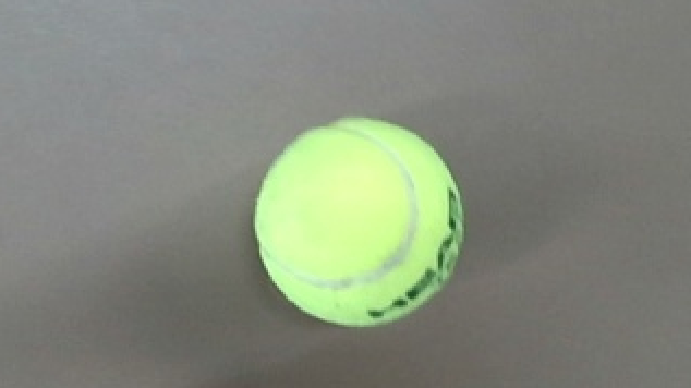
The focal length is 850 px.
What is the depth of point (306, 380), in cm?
31.1
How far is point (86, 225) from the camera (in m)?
0.30
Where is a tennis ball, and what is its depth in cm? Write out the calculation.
Location: (358, 214)
Edges: (256, 222), (463, 222)
Size in pixels = 463 - 256 = 207 px
Physical size: about 6.5 cm
Depth = focal length * physical size / size in pixels = 850 * 6.5 / 207 = 26.7 cm
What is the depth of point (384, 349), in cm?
31.0
